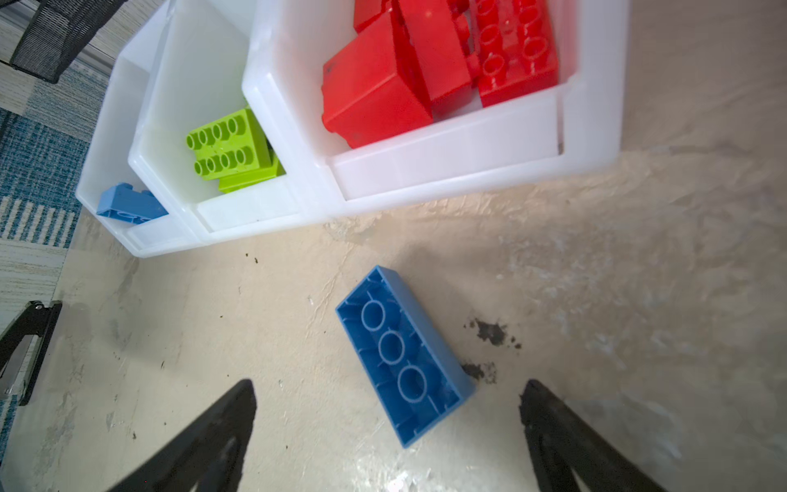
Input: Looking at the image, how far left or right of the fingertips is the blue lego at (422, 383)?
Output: Right by 0.6 in
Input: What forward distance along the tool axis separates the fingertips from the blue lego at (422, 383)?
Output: Around 0.7 in
